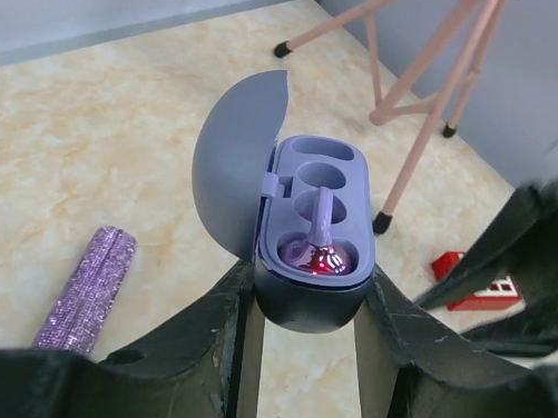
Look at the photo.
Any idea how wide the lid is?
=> approximately 18 millimetres
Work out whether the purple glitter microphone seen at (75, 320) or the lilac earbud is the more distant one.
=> the purple glitter microphone
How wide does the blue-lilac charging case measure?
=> approximately 59 millimetres
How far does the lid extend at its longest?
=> approximately 44 millimetres
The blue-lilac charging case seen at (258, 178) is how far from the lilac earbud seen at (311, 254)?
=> approximately 21 millimetres
